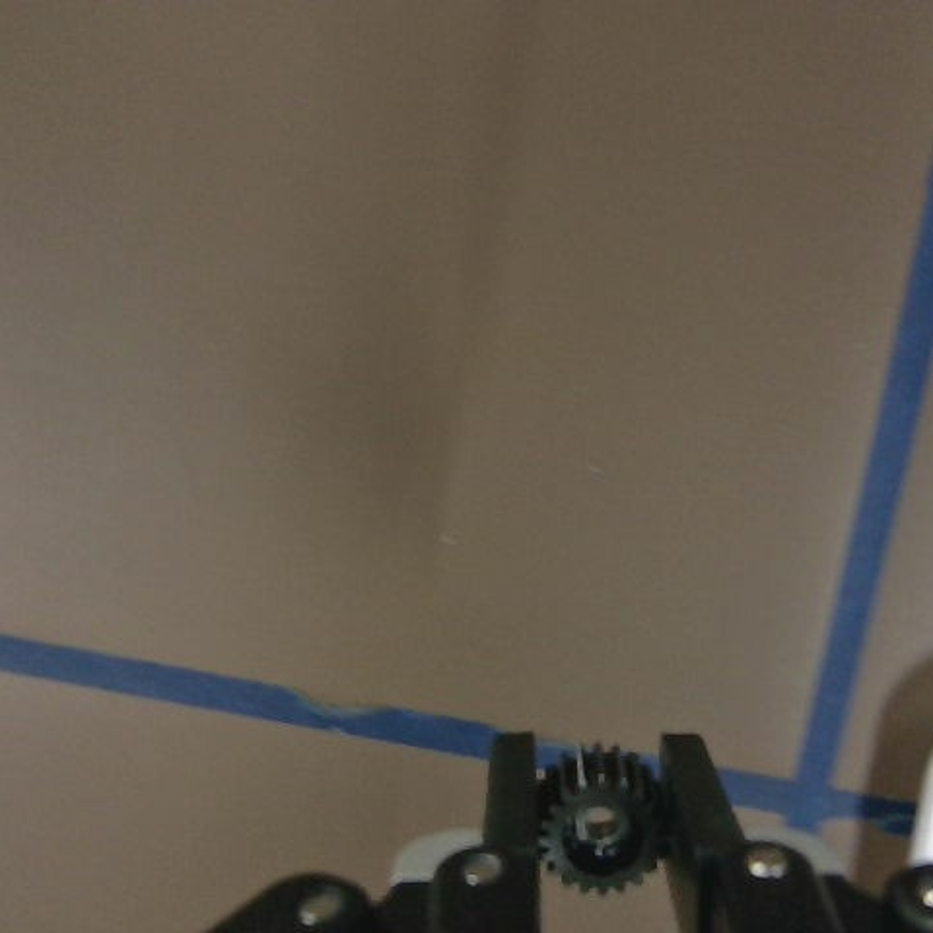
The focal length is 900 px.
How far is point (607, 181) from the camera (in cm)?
20.8
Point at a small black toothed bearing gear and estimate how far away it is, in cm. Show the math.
Pixel: (597, 795)
Edges: (600, 747), (600, 893)
Apparent span = 893 − 747 = 146 px
Physical span ≈ 2.1 cm
Depth = focal length × physical span ÷ apparent span = 900 × 2.1 ÷ 146 = 12.9 cm
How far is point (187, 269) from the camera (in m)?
0.21
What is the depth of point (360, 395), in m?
0.22
